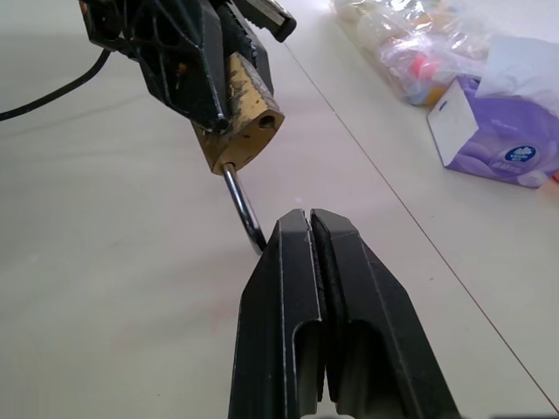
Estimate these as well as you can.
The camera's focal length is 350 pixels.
Q1. Compare the spot at pixel (474, 95) with the thin silvery shackle at pixel (240, 201): which one is closer to the camera? Answer in JSON.
A1. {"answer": "thin silvery shackle at pixel (240, 201)"}

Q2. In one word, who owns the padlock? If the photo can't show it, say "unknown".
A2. Unknown

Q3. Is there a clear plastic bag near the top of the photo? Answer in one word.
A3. Yes

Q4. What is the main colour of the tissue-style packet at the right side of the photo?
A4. Purple and white

